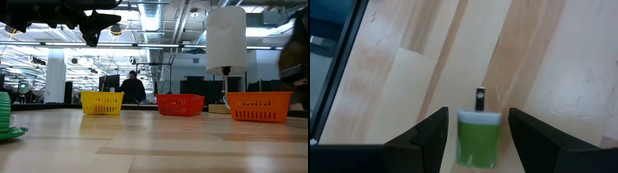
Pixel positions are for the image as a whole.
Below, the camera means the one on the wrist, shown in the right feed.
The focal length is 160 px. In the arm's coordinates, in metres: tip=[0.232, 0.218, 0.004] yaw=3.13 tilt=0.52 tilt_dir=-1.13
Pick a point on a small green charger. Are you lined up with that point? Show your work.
Small green charger: pixel (477, 137)
Going straight down, the gripper lands at: (478, 113)
Error right in the picture ≈ 0.001 m
Error up in the picture ≈ -0.013 m
Picture right, in the arm's axes = (cos(yaw), sin(yaw)) = (cos(3.13), sin(3.13)) = (-1.000, 0.012)
Picture up, in the arm's axes = (-sin(yaw), cos(yaw)) = (-0.012, -1.000)
Move = error right * picture right + error up * picture up = 0.001 * (-1.000, 0.012) + (-0.013) * (-0.012, -1.000) = (-0.001, 0.013) m
Target = tip + move = (0.232, 0.218) + (-0.001, 0.013) = (0.231, 0.231) m
Distance to move = sqrt((-0.001)^2 + 0.013^2) = 0.013 m
Lined up (within 0.02 m)? 0.013 < 0.02, so yes
